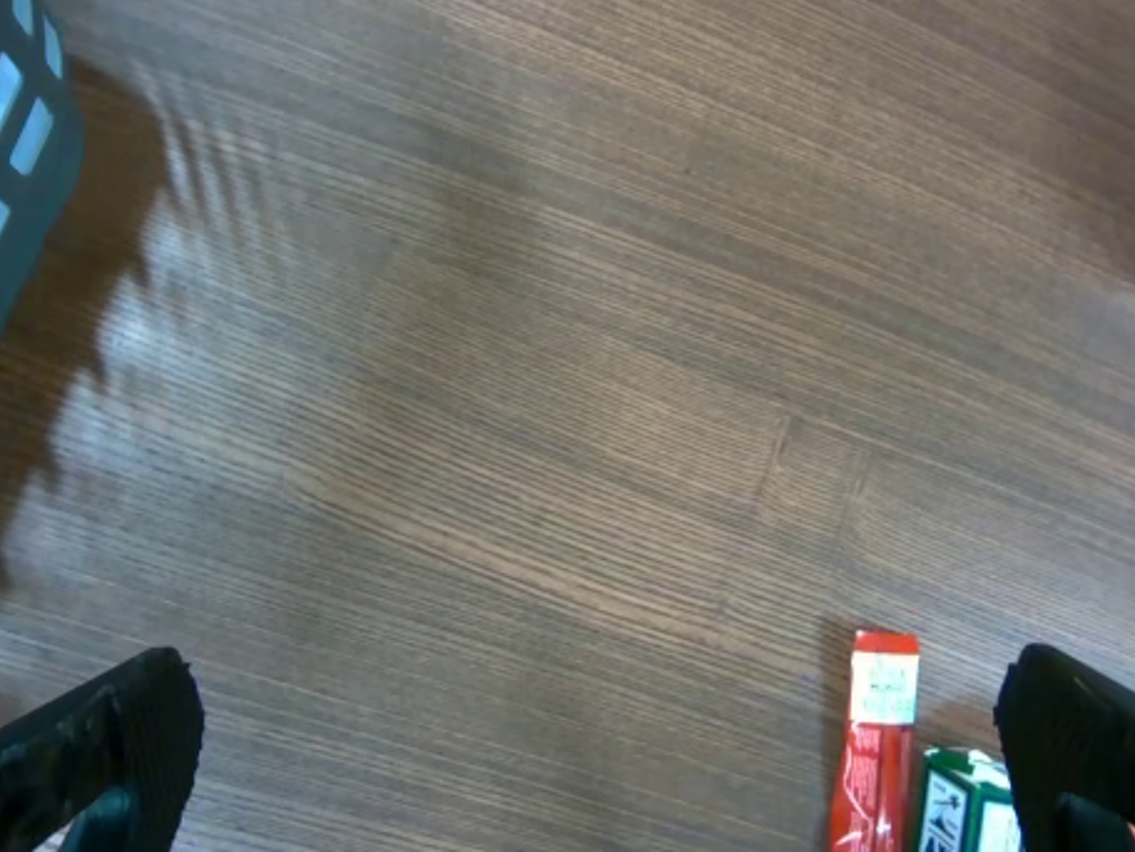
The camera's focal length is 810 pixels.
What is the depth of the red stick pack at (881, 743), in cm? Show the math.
True size: about 2.6 cm
Edges: (845, 740), (912, 747)
Apparent size = sqrt((912 - 845)^2 + (747 - 740)^2) = 67 px
Distance = focal length * true size / apparent size = 810 * 2.6 / 67 = 31.4 cm
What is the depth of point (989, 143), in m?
0.35
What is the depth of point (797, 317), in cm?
32.4
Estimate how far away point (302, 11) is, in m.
0.30
